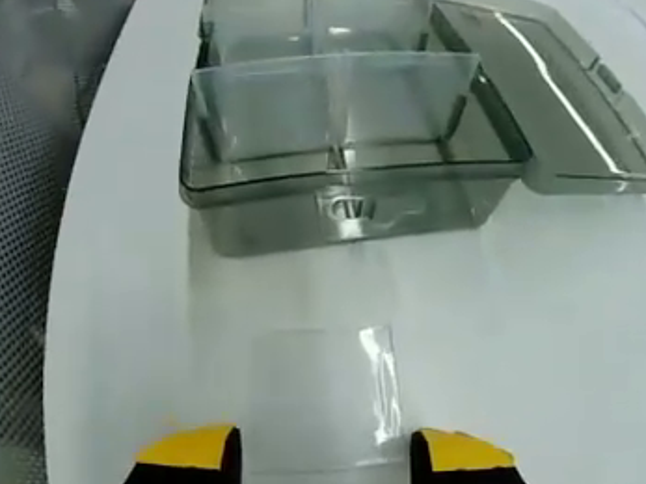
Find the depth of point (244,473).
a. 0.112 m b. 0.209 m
a
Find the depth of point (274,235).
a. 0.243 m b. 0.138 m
b
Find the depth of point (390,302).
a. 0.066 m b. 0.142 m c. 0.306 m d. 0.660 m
b
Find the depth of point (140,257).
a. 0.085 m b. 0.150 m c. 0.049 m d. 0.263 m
b
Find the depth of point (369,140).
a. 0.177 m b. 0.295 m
a
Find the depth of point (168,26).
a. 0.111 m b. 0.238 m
b
